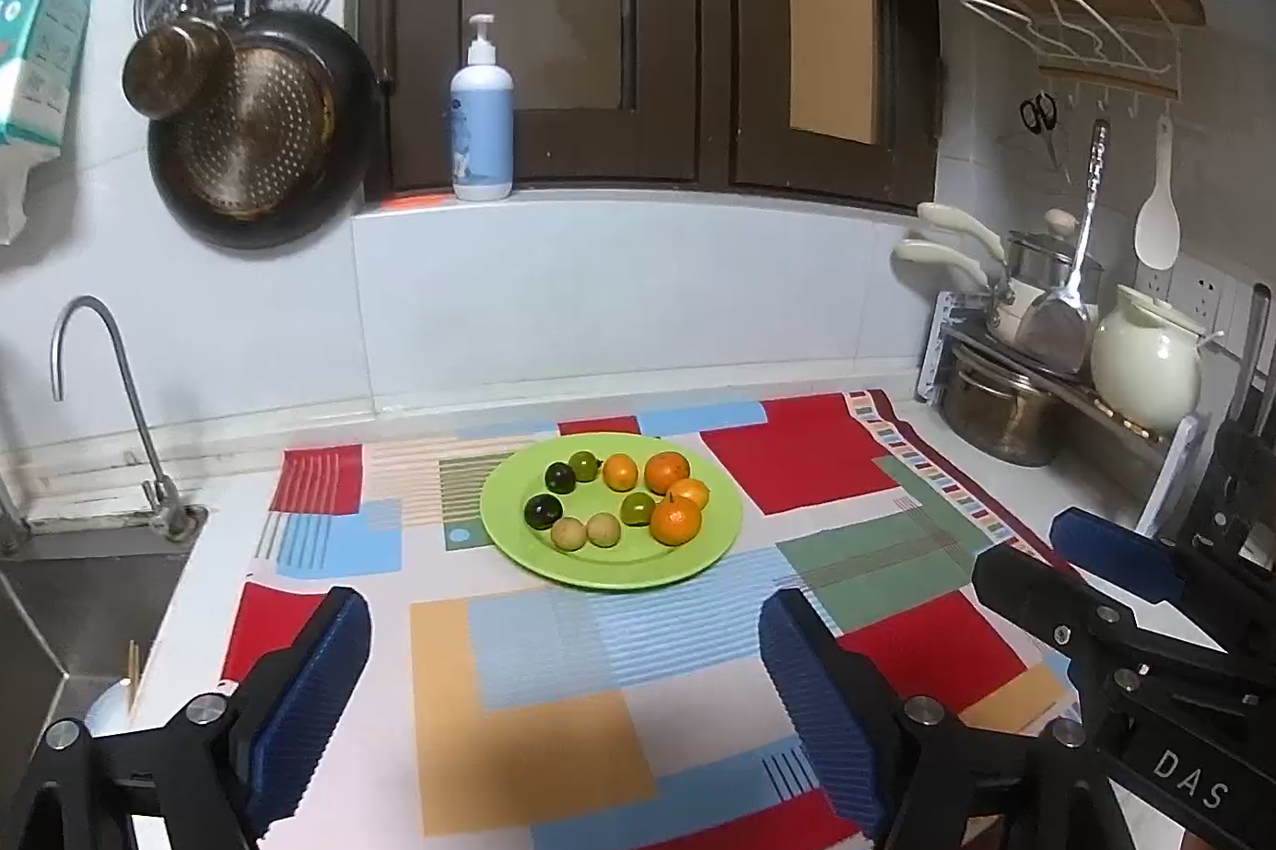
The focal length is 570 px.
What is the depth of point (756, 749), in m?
0.28
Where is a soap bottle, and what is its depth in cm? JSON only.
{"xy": [481, 123], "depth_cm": 45.2}
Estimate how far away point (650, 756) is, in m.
0.28
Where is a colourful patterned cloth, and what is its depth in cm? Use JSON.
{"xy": [552, 701], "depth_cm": 31.7}
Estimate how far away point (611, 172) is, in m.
0.56
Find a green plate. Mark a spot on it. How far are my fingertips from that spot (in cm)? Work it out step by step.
Where the fingertips would meet: at (563, 590), depth ≈ 13.1 cm
Green plate: at (626, 568), depth ≈ 40.5 cm
Forward = object depth - fingertip depth = 40.5 - 13.1 = 27.4 cm
Right of the fingertips ≈ 4.5 cm
Down from the fingertips ≈ 5.7 cm
Distance = √(forward² + right² + down²) = √(27.4² + 4.5² + 5.7²) = 28.3 cm
